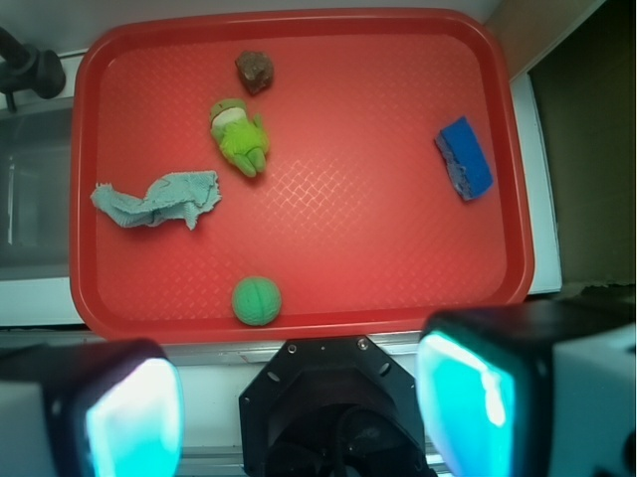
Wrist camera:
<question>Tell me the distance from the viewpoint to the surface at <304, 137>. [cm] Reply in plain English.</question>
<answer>That's 30.4 cm.</answer>
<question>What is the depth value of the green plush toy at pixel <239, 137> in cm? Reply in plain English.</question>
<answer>It's roughly 27.8 cm from the lens.</answer>
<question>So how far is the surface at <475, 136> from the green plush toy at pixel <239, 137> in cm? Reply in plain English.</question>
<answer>approx 21.2 cm</answer>
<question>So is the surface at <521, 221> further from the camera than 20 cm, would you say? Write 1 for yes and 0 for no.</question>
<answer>1</answer>
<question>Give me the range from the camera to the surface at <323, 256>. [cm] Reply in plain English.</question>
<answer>The depth is 29.4 cm.</answer>
